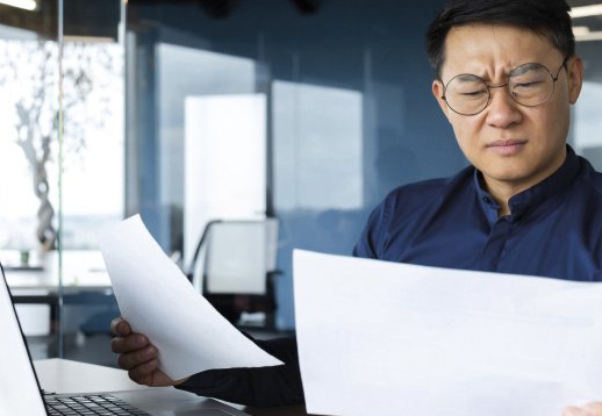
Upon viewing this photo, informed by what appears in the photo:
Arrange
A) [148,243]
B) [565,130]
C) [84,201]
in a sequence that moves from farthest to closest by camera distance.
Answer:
[84,201]
[565,130]
[148,243]

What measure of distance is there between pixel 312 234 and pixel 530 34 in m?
3.14

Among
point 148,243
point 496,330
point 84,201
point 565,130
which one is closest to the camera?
point 496,330

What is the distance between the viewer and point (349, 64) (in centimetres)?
455

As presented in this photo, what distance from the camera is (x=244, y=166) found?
4636 millimetres

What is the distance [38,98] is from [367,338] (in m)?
3.80

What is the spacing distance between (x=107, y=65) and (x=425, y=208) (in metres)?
3.04

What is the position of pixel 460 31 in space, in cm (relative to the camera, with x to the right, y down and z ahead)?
(28, -30, 158)

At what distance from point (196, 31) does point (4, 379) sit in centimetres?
360

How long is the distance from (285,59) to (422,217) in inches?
113

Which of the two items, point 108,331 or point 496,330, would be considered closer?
point 496,330

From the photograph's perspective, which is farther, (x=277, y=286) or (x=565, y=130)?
(x=277, y=286)

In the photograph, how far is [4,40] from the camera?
14.8ft

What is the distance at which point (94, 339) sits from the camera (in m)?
4.58

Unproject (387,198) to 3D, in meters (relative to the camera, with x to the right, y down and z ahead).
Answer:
(0.19, -0.02, 1.97)

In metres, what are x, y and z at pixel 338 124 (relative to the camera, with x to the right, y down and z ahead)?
(0.19, -0.41, 4.56)

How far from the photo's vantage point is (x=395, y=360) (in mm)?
1029

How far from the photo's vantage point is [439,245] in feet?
5.95

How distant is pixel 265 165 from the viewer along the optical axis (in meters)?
4.62

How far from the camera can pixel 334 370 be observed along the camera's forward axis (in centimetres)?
106

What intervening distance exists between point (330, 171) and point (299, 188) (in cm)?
18

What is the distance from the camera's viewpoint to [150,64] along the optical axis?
466 centimetres

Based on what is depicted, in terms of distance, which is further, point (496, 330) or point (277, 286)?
point (277, 286)
